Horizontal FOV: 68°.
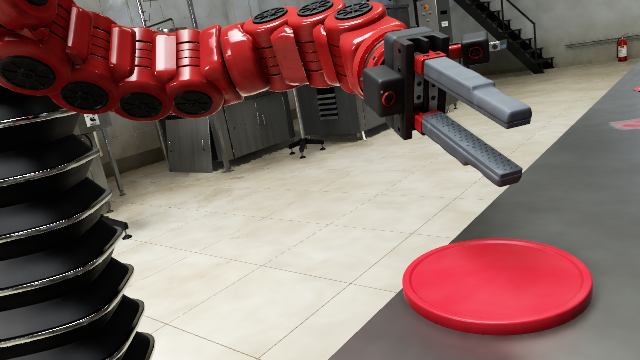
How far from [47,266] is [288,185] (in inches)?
142.61

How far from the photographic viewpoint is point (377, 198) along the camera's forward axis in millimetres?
3436

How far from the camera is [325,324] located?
1.934m

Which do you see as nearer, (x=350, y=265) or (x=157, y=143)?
(x=350, y=265)

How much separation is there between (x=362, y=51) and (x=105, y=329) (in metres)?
0.558

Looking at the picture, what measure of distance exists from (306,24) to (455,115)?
6195mm

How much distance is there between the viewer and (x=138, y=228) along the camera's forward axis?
3.742 meters

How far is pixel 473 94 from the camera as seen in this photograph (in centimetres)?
30.4

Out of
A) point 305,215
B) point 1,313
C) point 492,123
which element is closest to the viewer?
point 1,313

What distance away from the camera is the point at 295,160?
528.0 centimetres

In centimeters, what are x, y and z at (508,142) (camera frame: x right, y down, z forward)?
(174.4, -34.7, 439.5)

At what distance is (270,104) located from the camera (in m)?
5.890

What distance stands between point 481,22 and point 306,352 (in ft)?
31.774

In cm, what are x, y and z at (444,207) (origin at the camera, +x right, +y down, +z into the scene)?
(79.1, 17.5, 301.9)

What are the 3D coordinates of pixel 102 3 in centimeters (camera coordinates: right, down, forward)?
(-283.9, -230.4, 620.2)

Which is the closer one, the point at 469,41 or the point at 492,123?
the point at 469,41

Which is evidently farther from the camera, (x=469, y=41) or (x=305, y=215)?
(x=305, y=215)

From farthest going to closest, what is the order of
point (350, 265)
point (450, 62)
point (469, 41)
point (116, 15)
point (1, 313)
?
point (116, 15) > point (350, 265) > point (1, 313) > point (469, 41) > point (450, 62)

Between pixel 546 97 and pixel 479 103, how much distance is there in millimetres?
6991

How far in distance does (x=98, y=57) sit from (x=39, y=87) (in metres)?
0.065

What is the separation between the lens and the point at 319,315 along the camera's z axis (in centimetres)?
200.9

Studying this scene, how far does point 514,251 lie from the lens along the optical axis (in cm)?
37.5

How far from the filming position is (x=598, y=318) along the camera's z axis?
0.287 meters
